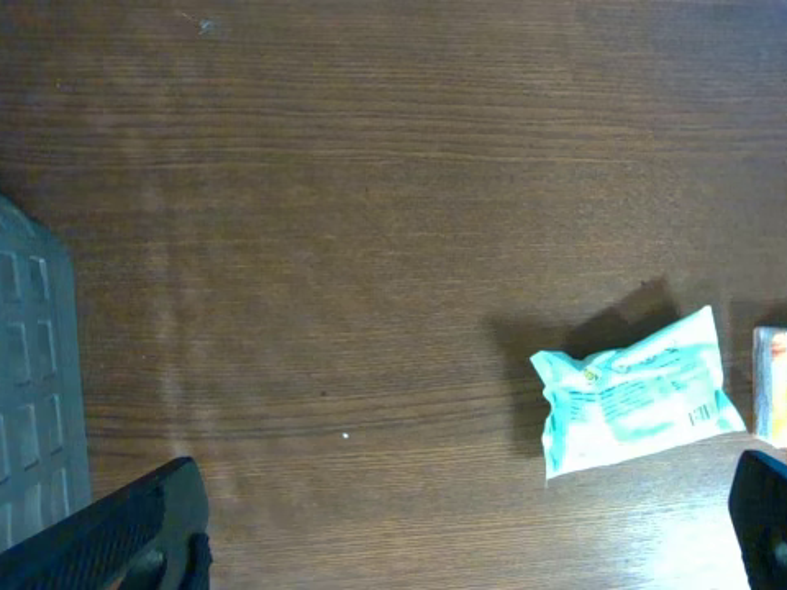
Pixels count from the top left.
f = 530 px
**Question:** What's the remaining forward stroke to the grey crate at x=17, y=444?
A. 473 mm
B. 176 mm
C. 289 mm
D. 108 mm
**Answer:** D

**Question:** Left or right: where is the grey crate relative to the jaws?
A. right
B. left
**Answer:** B

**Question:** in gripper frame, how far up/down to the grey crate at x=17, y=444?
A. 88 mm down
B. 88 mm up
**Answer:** A

